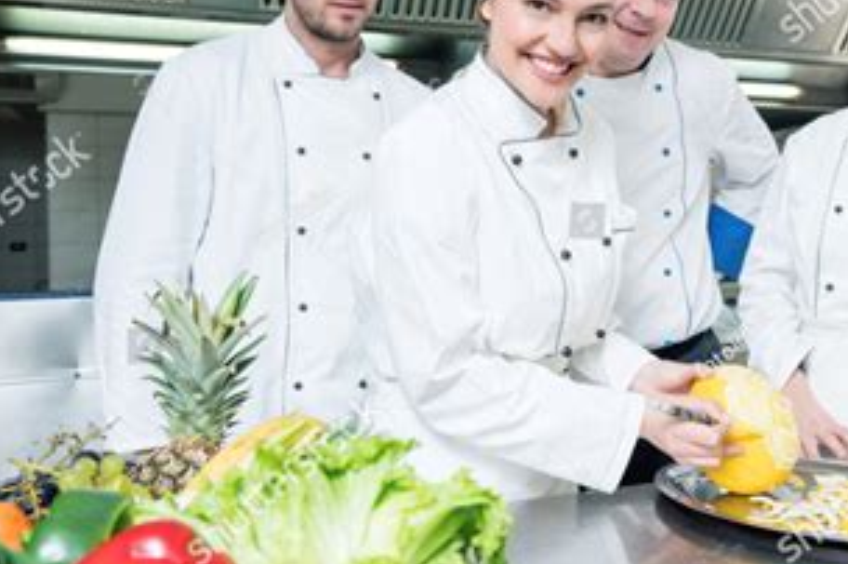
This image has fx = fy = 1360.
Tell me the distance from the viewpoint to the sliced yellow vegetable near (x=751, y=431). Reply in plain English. Somewhere near 1.55 m.
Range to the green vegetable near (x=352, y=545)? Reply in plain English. Its depth is about 1.09 m.
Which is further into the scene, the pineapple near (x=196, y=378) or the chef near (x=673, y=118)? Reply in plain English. That would be the chef.
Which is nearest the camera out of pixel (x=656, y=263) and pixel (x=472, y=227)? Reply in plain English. Pixel (x=472, y=227) sits closer.
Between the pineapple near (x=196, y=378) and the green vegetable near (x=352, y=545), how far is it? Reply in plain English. Straight line: 0.59 m.
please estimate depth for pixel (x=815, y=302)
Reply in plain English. I'd say 2.10 m.
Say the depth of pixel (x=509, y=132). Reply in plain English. 1.73 m.
